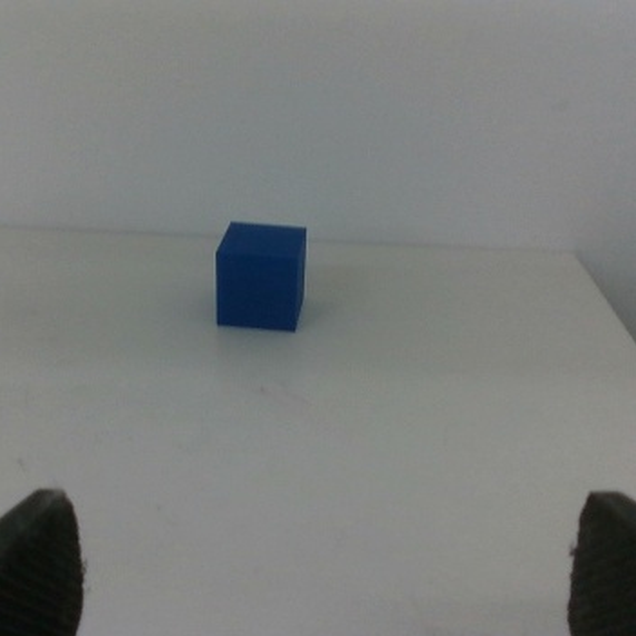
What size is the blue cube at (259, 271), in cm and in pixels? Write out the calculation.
Actual span: about 6.8 cm
Edge pixels: (255, 329), (264, 224)
Apparent span = sqrt((264 - 255)^2 + (329 - 224)^2) = 105 px
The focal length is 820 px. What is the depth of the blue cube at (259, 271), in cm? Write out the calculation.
Distance = focal length * actual span / apparent span = 820 * 6.8 / 105 = 53.1 cm
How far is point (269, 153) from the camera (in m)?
0.61
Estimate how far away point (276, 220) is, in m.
0.64
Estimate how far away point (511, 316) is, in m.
0.55
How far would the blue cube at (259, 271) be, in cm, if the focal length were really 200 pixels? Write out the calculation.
Distance = focal length * actual span / apparent span = 200 * 6.8 / 105 = 13.0 cm
